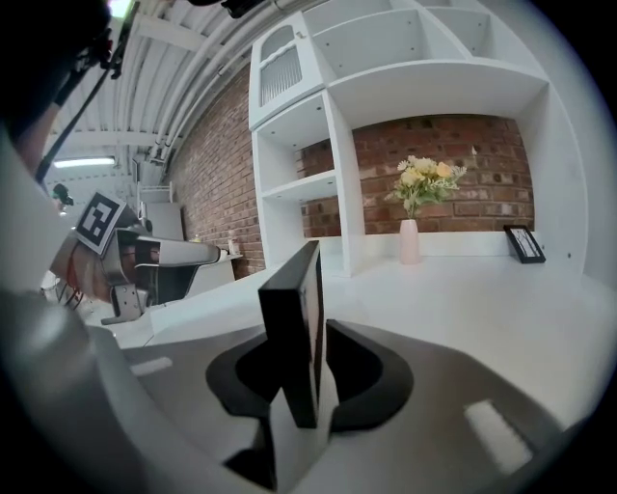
<question>Compare the depth of the point at [341, 145] and the point at [425, 210]; which is closer to the camera?</question>
<answer>The point at [341, 145].</answer>
<question>If you measured from the camera, would the point at [322, 149] or the point at [427, 249] be closer?</question>
<answer>The point at [427, 249].</answer>
<question>how far is the point at [341, 145] from the point at [364, 145] in real life
Round it.</question>
<answer>0.29 m.</answer>
<question>Can you tell if the point at [267, 186] is more than 0.37 m away from the camera? Reply YES or NO.</question>
<answer>YES.</answer>
<question>distance from camera to the point at [290, 223]? Round it.</question>
<answer>0.57 m.</answer>
